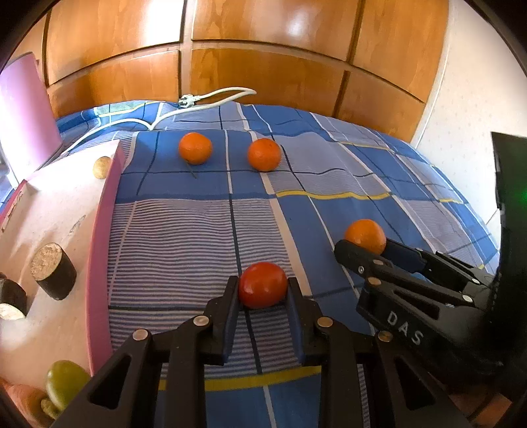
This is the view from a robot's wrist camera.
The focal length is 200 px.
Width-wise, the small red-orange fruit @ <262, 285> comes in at 3 centimetres.
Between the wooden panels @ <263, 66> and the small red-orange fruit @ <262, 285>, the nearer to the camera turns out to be the small red-orange fruit.
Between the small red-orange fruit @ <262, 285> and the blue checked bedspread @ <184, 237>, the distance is 8 centimetres.
